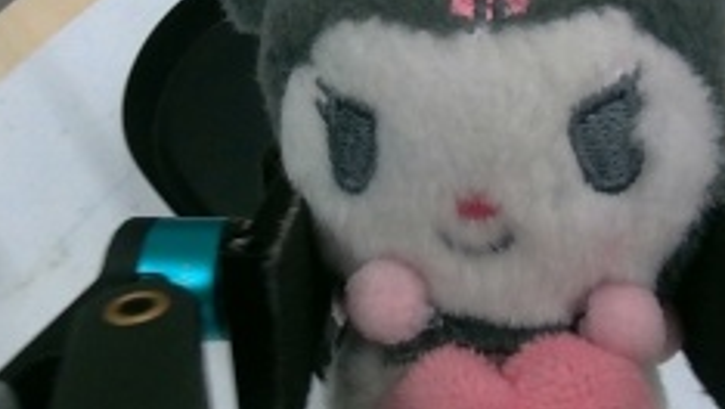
> I want to know how far the plush doll @ (491, 144) is from the camera. Use centimeters. No need to be exact. Write numbers in words.
Seven centimetres.
> I want to know how far the spot at (233, 252) is from the camera. Use centimeters. No need to be exact. Write numbers in words.
Eight centimetres.
> I want to know how far the spot at (119, 44) is from the camera. Use centimeters. No need to be exact. Write numbers in words.
Forty-three centimetres.
